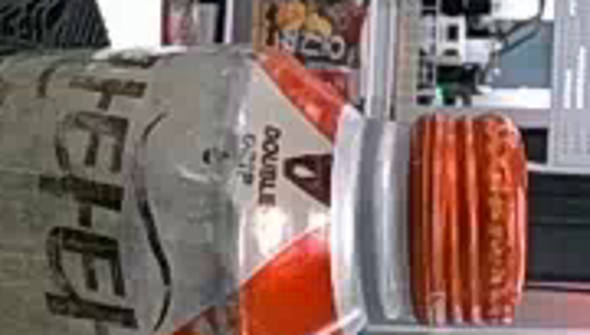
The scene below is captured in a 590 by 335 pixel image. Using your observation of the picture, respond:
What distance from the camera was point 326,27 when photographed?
5.023 feet

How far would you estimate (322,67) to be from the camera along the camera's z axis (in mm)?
1542

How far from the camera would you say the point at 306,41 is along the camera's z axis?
1.529 metres

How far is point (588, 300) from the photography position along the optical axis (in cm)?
208.9

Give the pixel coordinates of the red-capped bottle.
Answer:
(126,228)

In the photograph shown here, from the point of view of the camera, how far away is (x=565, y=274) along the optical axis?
1489 mm
